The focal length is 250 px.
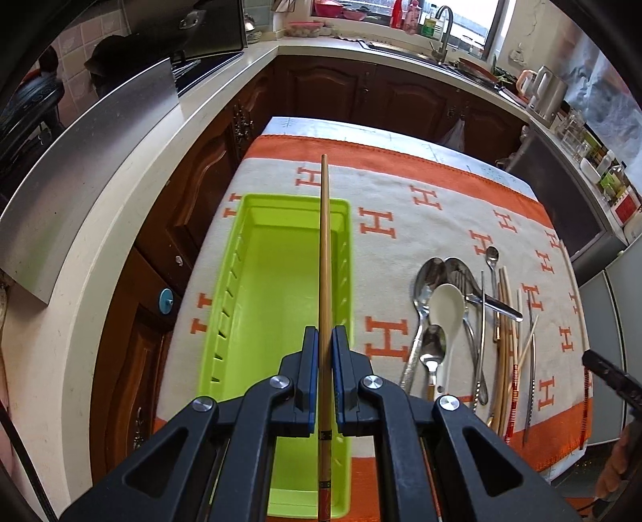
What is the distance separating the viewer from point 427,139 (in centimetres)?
87.0

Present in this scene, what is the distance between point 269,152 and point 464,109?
2.893 ft

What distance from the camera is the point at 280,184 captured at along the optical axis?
327 millimetres

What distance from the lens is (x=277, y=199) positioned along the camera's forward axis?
0.258 meters

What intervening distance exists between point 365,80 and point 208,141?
66.9 cm

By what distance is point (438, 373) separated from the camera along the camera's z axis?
8.62 inches

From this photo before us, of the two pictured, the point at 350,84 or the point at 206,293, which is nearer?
the point at 206,293

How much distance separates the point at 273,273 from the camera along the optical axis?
258 millimetres

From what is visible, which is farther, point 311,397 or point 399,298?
point 399,298

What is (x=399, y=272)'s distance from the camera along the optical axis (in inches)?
10.77

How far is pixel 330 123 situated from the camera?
1.430ft

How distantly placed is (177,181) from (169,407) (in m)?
0.289

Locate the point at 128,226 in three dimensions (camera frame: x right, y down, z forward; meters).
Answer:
(-0.184, -0.044, 0.182)

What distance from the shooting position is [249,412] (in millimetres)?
62

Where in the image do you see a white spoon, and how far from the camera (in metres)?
(447, 304), 0.240 metres

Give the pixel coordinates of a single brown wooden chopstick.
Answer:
(324,249)

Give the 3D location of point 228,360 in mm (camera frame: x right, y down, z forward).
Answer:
(-85, 82, 209)

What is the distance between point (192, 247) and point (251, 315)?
0.731ft

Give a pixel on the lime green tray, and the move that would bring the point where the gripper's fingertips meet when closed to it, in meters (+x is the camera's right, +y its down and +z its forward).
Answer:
(276, 281), offset (-0.045, -0.025, 0.123)

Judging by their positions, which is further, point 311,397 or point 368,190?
point 368,190
